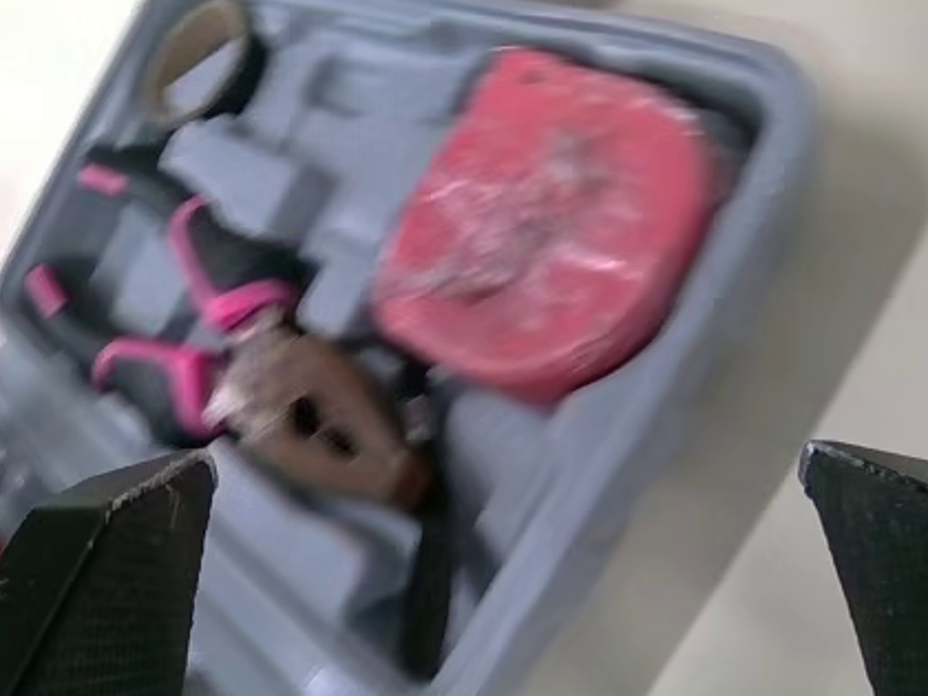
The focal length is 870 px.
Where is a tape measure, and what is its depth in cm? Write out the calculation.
Pixel: (553, 228)
Endpoints: (475, 384), (624, 75)
Size in pixels = sqrt((624 - 475)^2 + (384 - 75)^2) = 343 px
True size: about 5.8 cm
Depth = focal length * true size / size in pixels = 870 * 5.8 / 343 = 14.7 cm
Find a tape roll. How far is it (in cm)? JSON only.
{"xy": [199, 60], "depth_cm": 24.5}
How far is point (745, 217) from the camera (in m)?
0.129
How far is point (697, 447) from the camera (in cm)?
13.6
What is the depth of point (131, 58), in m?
0.253
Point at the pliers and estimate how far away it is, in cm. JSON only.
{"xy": [286, 394], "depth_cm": 17.8}
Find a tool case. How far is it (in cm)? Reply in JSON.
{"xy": [783, 107], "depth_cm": 12.8}
